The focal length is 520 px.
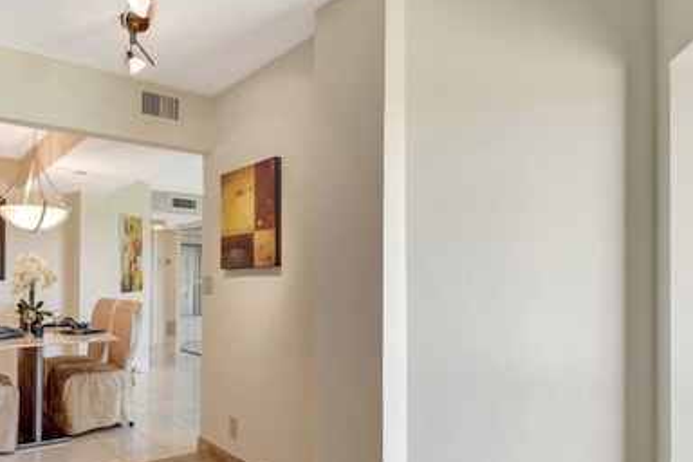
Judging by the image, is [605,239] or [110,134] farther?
[110,134]

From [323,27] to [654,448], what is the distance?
7.38 ft

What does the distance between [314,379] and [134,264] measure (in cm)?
509

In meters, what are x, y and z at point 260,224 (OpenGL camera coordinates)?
(-0.52, 0.03, -3.03)

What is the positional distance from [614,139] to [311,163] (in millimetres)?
1320

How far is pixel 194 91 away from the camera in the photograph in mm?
3480

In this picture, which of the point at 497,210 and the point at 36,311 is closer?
the point at 497,210

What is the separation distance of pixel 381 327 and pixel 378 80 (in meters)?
1.02

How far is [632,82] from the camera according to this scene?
7.51 feet

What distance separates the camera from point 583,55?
2.31 m

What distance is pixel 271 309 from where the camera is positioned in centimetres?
296

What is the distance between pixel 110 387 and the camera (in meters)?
3.94

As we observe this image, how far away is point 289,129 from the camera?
2947 millimetres

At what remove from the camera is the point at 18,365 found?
416cm

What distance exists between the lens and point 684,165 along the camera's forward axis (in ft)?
7.00

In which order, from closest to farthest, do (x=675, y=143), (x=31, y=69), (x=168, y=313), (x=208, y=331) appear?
(x=675, y=143)
(x=31, y=69)
(x=208, y=331)
(x=168, y=313)

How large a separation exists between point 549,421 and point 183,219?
273 inches

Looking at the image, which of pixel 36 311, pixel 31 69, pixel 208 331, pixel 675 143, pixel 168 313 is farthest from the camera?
pixel 168 313

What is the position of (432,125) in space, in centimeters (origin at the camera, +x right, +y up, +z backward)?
(34, 43, -233)

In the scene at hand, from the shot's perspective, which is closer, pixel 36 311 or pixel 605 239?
pixel 605 239

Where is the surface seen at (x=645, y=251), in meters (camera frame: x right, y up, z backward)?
(1.13, -0.09, -2.20)

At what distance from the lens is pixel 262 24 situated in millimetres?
2706

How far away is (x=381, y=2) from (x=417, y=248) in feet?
3.36
